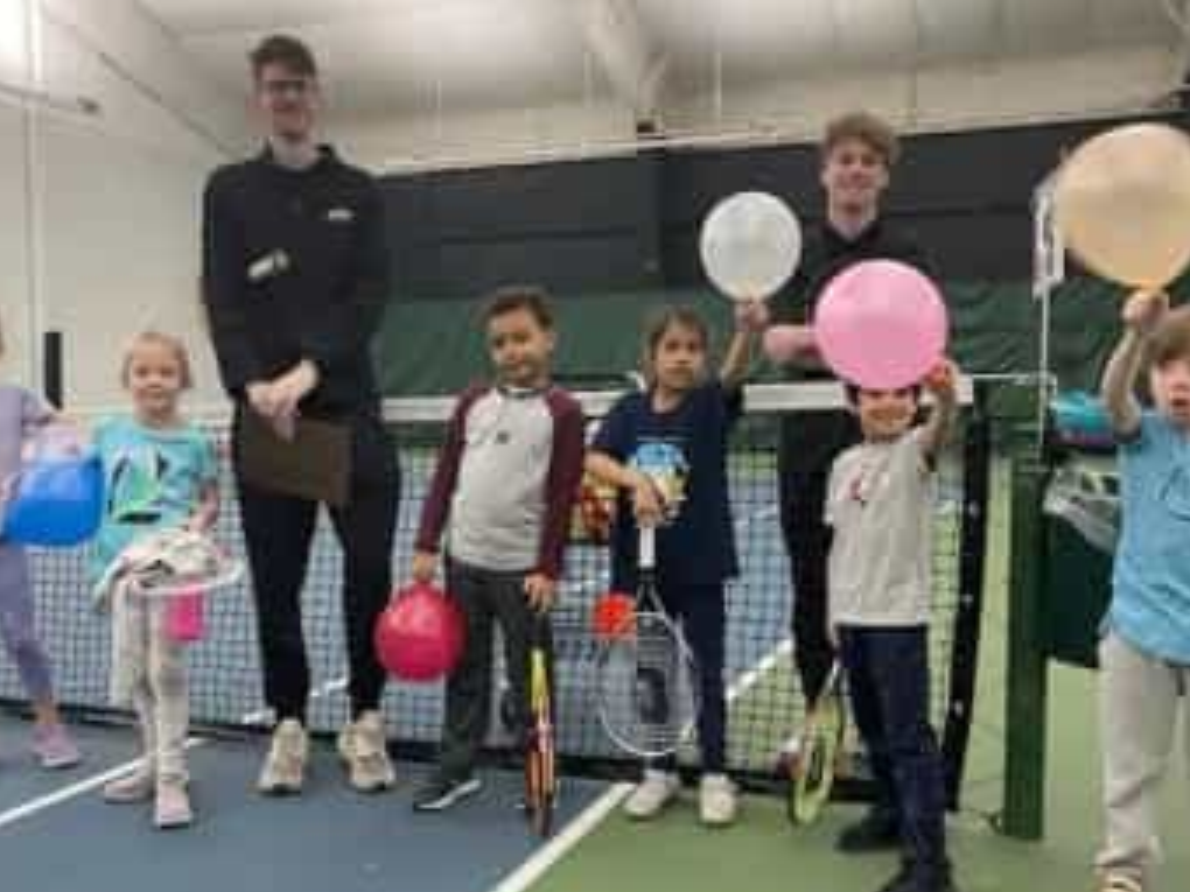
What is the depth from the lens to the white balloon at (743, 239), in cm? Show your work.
Edge pixels: (751, 190), (751, 301)
Real span parallel to the image plane: about 27.0 cm
Span in pixels = 301 - 190 = 111 px
Focal length: about 1240 px
Depth = focal length * real span / span in pixels = 1240 * 27.0 / 111 = 301.6 cm
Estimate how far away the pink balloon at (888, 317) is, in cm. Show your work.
Edge pixels: (812, 323), (949, 323)
Real span parallel to the image plane: about 28.9 cm
Span in pixels = 949 - 812 = 137 px
Depth = focal length * real span / span in pixels = 1240 * 28.9 / 137 = 261.6 cm
